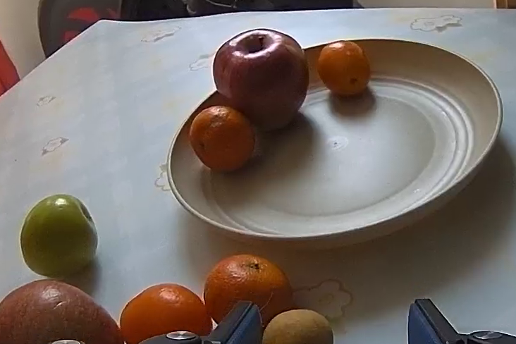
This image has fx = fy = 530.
Q: Can I get the width of the red apple?
A: About 6.3cm.
Q: What's the depth of the cream plate in this frame?
A: About 29.7cm from the camera.
Q: How far does the cream plate at [359, 168] sit from the red apple at [261, 72]?
A: About 8.2cm apart.
